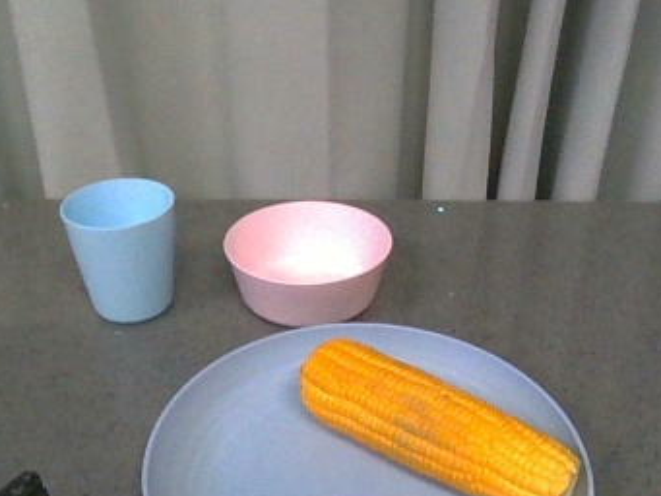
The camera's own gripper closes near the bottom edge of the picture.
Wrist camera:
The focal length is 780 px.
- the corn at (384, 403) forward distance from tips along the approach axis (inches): 10
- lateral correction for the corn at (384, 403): right
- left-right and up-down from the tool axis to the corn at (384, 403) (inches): right 1, down 7
